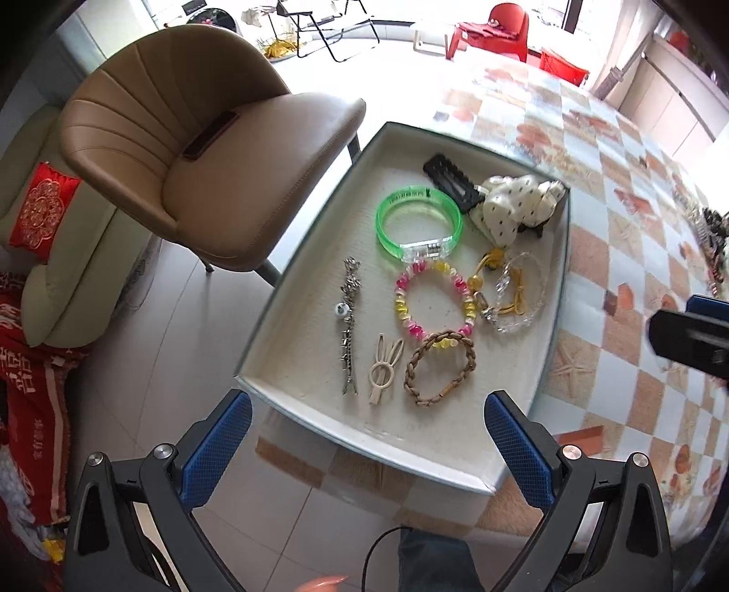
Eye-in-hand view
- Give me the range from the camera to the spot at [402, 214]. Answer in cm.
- Approximately 25.3 centimeters.
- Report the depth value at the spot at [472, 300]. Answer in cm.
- That's 21.9 centimeters.
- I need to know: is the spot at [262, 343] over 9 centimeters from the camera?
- Yes.
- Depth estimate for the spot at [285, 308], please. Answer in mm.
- The camera is 228 millimeters from the spot at [285, 308].
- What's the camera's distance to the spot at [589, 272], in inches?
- Around 8.9 inches.
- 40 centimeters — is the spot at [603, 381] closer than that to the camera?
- Yes.
